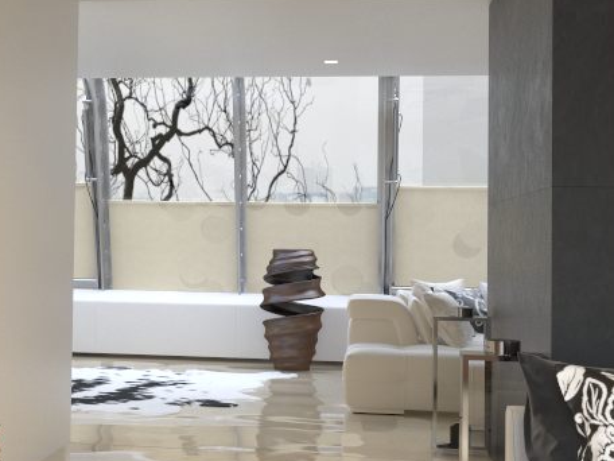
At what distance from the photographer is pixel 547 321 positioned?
17.4 ft

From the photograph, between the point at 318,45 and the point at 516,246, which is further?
the point at 318,45

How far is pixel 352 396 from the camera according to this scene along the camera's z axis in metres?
9.38

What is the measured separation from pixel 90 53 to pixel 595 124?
5.83 metres

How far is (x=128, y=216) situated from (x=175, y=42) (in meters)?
4.08

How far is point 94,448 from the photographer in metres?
7.53

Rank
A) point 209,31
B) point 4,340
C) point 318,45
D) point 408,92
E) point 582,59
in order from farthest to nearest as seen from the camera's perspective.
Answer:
point 408,92 → point 318,45 → point 209,31 → point 4,340 → point 582,59

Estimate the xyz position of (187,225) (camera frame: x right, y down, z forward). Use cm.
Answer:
(-132, -5, 1320)

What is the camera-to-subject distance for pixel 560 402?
4.65 metres

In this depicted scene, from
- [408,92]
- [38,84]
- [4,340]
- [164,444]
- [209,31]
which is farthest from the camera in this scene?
[408,92]

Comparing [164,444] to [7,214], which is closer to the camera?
[7,214]

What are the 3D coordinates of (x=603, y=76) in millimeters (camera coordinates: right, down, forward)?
(1229, -648, 5168)

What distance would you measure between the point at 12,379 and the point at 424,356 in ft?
12.7

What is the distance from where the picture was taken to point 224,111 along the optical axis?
42.3 ft

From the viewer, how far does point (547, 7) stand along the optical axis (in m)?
5.33

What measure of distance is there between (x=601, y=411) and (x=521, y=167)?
202 centimetres

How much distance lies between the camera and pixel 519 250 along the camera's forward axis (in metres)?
6.31

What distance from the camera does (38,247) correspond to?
690 centimetres

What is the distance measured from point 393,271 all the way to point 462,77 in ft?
7.35

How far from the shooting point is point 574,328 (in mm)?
5170

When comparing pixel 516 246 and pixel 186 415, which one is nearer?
pixel 516 246

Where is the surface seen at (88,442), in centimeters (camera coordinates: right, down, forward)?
(-142, 138, 772)

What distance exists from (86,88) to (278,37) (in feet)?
13.0
